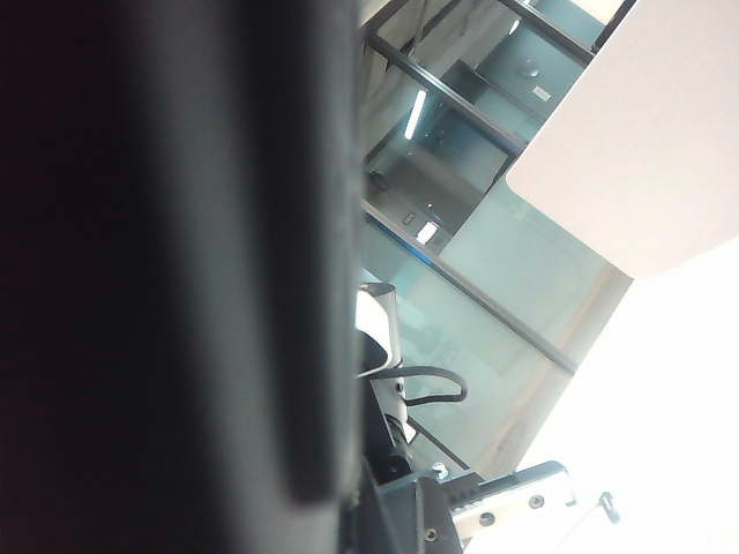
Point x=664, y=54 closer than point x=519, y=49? yep
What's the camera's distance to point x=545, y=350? 11.4 ft
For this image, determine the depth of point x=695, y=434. 1.9 ft
